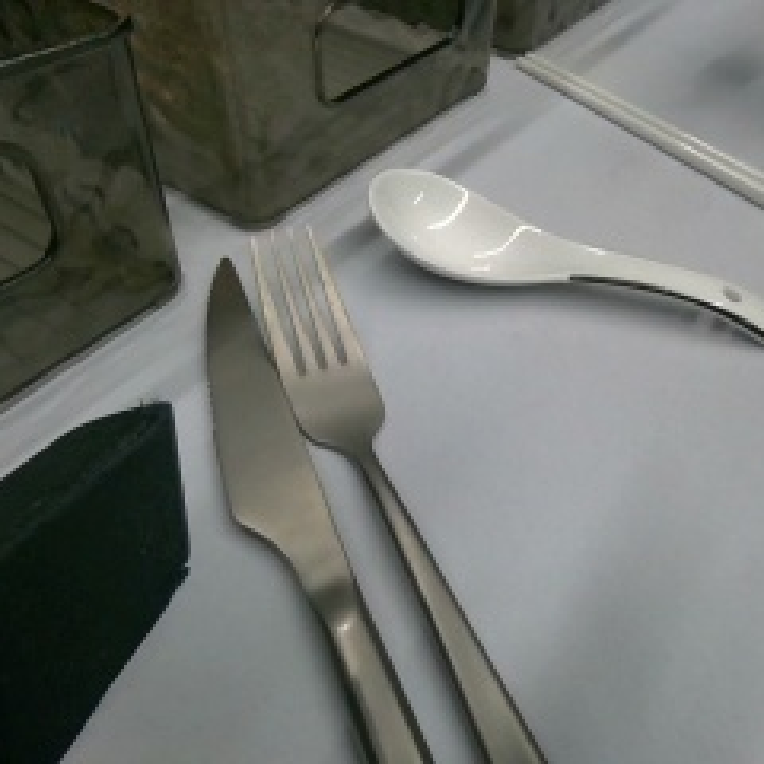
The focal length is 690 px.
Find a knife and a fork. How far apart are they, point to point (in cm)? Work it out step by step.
Knife: at (272, 491), depth ≈ 16.3 cm
Fork: at (316, 345), depth ≈ 20.0 cm
Gap across the image ≈ 3.7 cm
Depth gap = 20.0 - 16.3 = 3.7 cm
Distance = sqrt(gap across the image^2 + depth gap^2) = sqrt(3.7^2 + 3.7^2) = 5.2 cm
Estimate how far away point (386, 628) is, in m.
0.15
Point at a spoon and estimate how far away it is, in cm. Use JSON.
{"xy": [450, 230], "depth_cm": 22.4}
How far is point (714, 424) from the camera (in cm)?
19.3
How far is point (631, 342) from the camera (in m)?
0.21
